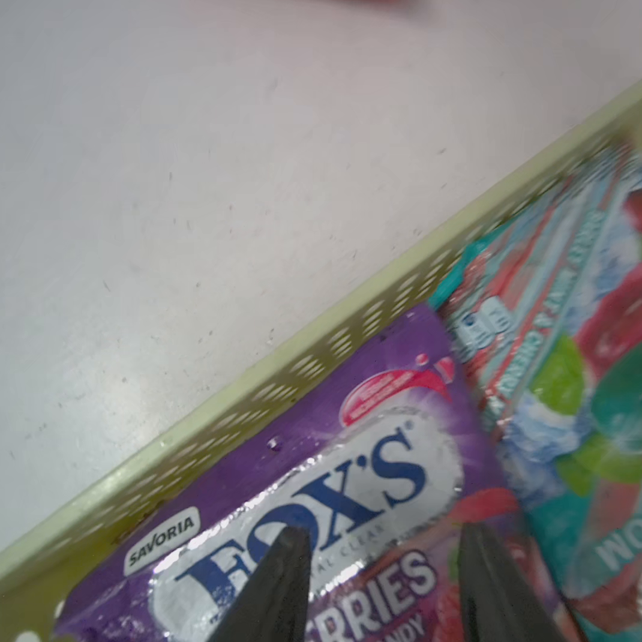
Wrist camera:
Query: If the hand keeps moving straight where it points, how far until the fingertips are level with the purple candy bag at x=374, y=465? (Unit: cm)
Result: 3 cm
